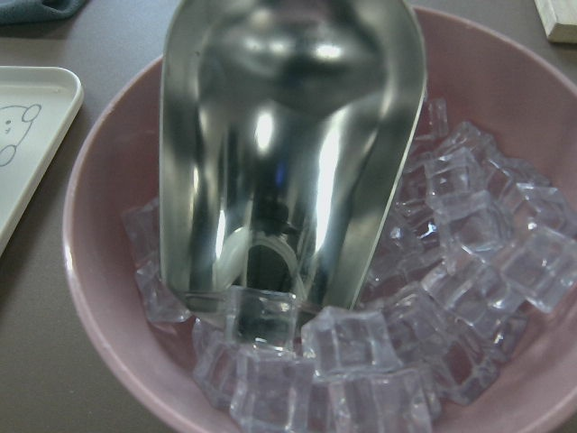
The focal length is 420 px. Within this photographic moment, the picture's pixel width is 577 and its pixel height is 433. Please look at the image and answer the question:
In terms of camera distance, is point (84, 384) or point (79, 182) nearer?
point (79, 182)

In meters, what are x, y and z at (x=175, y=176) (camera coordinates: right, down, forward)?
(-0.040, -0.015, 0.147)

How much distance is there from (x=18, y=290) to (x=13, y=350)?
1.38 inches

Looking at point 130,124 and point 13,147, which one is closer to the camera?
point 130,124

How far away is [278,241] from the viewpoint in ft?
0.495

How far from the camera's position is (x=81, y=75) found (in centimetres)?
33.8

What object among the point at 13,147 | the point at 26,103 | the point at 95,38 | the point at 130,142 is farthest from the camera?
the point at 95,38

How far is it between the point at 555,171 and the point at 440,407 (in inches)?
4.80

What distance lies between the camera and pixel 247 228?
0.492ft

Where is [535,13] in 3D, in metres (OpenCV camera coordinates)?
(0.203, -0.169, 0.343)

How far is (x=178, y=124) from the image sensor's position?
0.536ft

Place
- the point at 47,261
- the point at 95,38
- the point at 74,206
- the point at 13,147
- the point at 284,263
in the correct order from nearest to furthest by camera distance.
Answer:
the point at 284,263
the point at 74,206
the point at 47,261
the point at 13,147
the point at 95,38

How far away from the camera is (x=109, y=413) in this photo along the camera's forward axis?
203mm

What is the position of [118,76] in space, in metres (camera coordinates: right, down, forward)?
(-0.136, -0.114, 0.334)

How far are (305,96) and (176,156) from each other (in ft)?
0.182

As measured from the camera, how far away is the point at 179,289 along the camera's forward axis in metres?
0.146

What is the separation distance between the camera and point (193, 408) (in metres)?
0.135

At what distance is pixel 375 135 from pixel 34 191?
225 mm

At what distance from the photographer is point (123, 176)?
0.198 m

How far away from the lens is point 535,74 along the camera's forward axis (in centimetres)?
19.2

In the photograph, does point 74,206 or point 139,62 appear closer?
point 74,206

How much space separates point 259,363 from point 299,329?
1.8 cm
